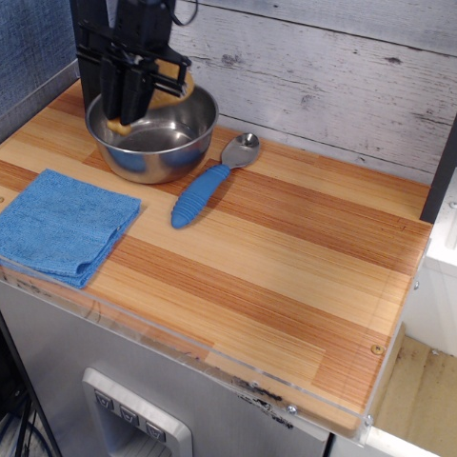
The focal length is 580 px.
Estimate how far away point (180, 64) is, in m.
0.446
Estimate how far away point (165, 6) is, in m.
0.456
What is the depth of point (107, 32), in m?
0.469
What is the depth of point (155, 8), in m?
0.444
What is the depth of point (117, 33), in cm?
45.5
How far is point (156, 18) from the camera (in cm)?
45.2
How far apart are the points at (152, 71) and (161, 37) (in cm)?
3.0
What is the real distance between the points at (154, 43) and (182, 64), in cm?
3.7
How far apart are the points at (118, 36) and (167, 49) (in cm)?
3.9
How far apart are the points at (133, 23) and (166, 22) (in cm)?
3.4
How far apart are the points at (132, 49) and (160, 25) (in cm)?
3.1
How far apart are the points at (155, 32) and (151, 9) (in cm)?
2.3
